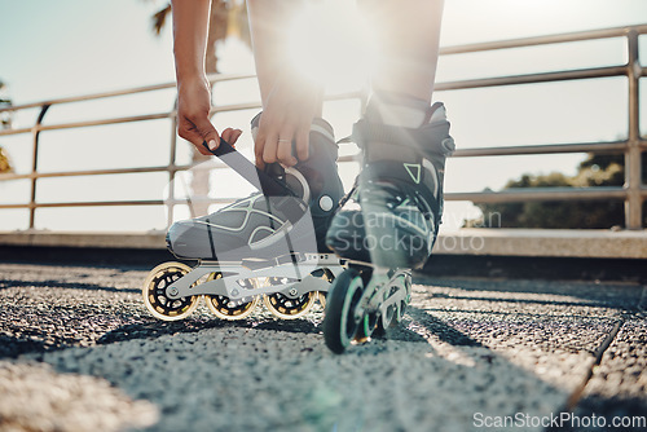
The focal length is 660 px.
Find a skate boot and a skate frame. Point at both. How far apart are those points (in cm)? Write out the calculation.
Skate boot: at (386, 216), depth ≈ 72.2 cm
Skate frame: at (265, 272), depth ≈ 90.7 cm
Gap across the image ≈ 16.7 cm
Depth gap = 90.7 - 72.2 = 18.5 cm
Distance = √(gap across the image² + depth gap²) = √(16.7² + 18.5²) = 24.9 cm
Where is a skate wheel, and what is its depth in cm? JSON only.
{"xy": [343, 311], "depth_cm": 66.5}
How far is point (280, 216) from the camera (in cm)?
92.1
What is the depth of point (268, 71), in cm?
107.2
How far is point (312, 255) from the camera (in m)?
0.913
